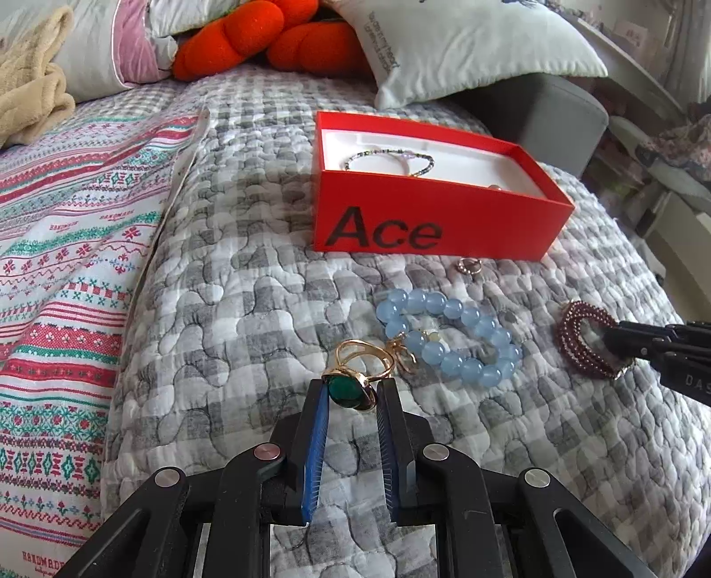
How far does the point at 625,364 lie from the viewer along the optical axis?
0.174 m

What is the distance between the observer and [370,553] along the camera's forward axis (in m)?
0.097

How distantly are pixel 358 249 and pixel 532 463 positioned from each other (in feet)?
0.520

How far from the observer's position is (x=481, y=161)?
24.2 centimetres

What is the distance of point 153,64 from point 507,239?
782 mm

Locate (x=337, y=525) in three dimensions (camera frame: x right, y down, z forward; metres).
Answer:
(-0.007, 0.086, 0.103)

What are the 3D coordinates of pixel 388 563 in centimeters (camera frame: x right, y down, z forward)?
(1.2, 10.1, 9.5)

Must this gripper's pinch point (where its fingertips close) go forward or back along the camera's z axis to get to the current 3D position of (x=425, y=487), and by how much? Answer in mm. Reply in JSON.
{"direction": "back", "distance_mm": 61}

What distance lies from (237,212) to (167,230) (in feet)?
0.194

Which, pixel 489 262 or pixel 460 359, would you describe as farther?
pixel 489 262

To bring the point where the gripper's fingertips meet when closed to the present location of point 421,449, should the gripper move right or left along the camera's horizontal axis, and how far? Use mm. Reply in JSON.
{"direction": "right", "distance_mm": 17}

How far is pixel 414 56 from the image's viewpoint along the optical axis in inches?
14.49

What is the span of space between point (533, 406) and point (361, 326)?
0.103 meters

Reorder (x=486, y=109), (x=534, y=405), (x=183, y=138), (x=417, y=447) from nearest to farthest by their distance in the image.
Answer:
(x=417, y=447) < (x=534, y=405) < (x=183, y=138) < (x=486, y=109)

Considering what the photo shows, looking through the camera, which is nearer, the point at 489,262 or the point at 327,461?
the point at 327,461

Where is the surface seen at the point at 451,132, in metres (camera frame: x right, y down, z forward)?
(0.076, -0.134, 0.232)

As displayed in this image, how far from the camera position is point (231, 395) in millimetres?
133

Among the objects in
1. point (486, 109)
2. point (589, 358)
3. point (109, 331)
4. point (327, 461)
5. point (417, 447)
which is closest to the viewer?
point (417, 447)

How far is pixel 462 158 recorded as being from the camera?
0.787ft

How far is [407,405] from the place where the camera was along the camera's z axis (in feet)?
0.467

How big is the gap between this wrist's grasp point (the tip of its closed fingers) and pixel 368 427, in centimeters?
2.0

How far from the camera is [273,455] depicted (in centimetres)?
7.5

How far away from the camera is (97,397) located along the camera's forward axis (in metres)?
0.163

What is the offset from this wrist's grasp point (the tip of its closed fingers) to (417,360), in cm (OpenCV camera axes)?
(3.1, -0.5, 2.9)

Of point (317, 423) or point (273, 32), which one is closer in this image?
point (317, 423)

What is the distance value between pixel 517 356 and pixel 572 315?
0.070m

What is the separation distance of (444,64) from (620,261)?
349 mm
